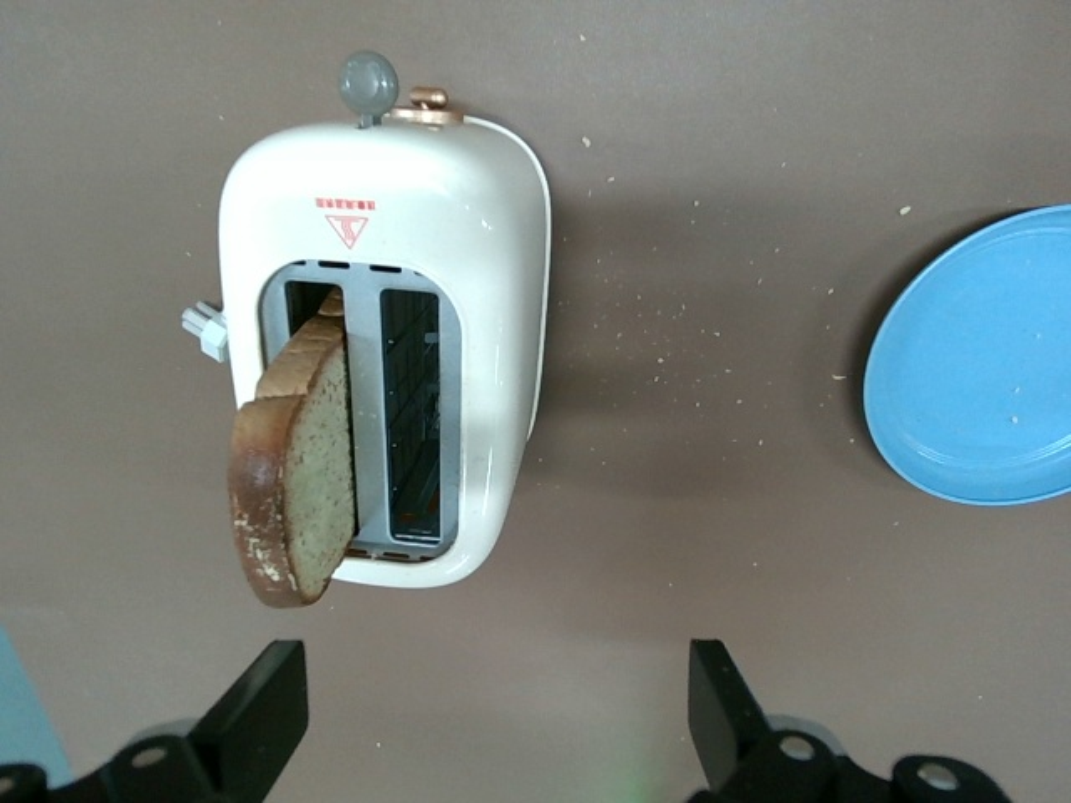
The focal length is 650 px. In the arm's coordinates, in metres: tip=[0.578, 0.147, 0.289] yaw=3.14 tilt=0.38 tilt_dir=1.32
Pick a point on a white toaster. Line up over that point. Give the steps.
White toaster: at (414, 209)
Where the gripper would land: (567, 306)
Error right in the image ≈ -0.050 m
Error up in the image ≈ 0.088 m
Image right, in the arm's axes = (cos(yaw), sin(yaw)) = (cos(3.14), sin(3.14)) = (-1.000, 0.002)
Image up, in the arm's axes = (-sin(yaw), cos(yaw)) = (-0.002, -1.000)
Move = error right × image right + error up × image up = -0.050 × (-1.000, 0.002) + 0.088 × (-0.002, -1.000) = (0.050, -0.088) m
Goal = tip + move = (0.578, 0.147) + (0.050, -0.088) = (0.628, 0.059) m
Length of the move = √(0.050² + (-0.088)²) = 0.101 m
Lined up to begin with (within 0.02 m)? 0.101 ≥ 0.02, so no
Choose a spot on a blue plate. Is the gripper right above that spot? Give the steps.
Blue plate: at (968, 368)
Where the gripper would land: (567, 306)
Error right in the image ≈ 0.261 m
Error up in the image ≈ -0.038 m
Image right, in the arm's axes = (cos(yaw), sin(yaw)) = (cos(3.14), sin(3.14)) = (-1.000, 0.002)
Image up, in the arm's axes = (-sin(yaw), cos(yaw)) = (-0.002, -1.000)
Move = error right × image right + error up × image up = 0.261 × (-1.000, 0.002) + (-0.038) × (-0.002, -1.000) = (-0.261, 0.039) m
Goal = tip + move = (0.578, 0.147) + (-0.261, 0.039) = (0.317, 0.186) m
Length of the move = √((-0.261)² + 0.039²) = 0.264 m
Lined up (within 0.02 m)? 0.264 ≥ 0.02, so no
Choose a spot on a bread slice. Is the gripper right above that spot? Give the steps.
Bread slice: at (292, 459)
Where the gripper would land: (567, 306)
Error right in the image ≈ -0.086 m
Error up in the image ≈ 0.011 m (measured parallel to the ground, though from here the point appears below the landing spot)
Image right, in the arm's axes = (cos(yaw), sin(yaw)) = (cos(3.14), sin(3.14)) = (-1.000, 0.002)
Image up, in the arm's axes = (-sin(yaw), cos(yaw)) = (-0.002, -1.000)
Move = error right × image right + error up × image up = -0.086 × (-1.000, 0.002) + 0.011 × (-0.002, -1.000) = (0.086, -0.011) m
Goal = tip + move = (0.578, 0.147) + (0.086, -0.011) = (0.664, 0.136) m
Length of the move = √(0.086² + (-0.011)²) = 0.087 m
Lined up (within 0.02 m)? 0.087 ≥ 0.02, so no
